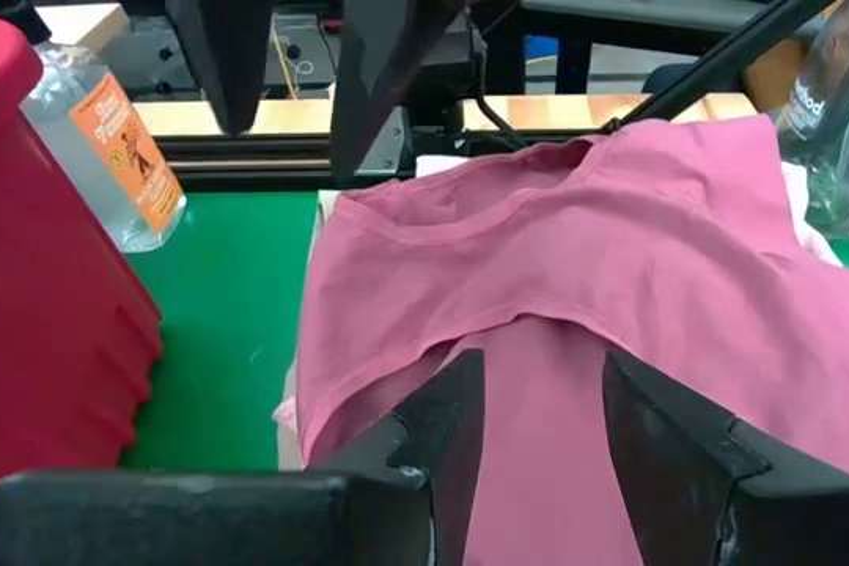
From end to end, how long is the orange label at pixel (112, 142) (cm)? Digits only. 11.0
